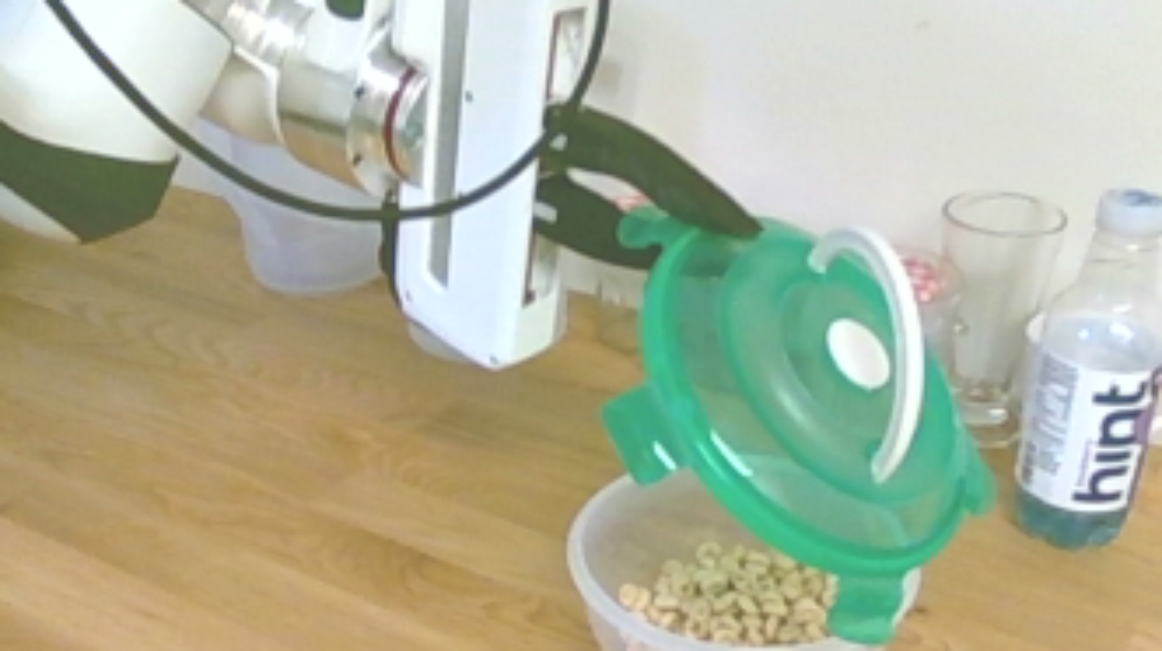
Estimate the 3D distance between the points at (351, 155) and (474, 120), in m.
0.061
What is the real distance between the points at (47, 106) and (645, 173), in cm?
23.8
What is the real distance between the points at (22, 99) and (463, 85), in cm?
17.5
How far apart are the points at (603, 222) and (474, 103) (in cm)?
7.6
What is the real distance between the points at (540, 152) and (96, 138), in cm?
18.1
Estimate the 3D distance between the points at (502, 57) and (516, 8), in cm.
2.2
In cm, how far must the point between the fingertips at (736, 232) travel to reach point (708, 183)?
2.4
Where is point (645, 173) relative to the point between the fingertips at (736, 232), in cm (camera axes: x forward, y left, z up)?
0.2, 3.6, 2.4
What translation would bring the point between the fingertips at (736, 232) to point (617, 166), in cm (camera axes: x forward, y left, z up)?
0.9, 4.7, 2.8
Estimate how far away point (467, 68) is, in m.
0.580
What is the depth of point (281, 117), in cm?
62.5
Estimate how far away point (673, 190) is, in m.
0.548
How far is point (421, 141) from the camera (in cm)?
61.3
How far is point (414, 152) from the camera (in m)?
0.615
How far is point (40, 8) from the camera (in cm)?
55.3
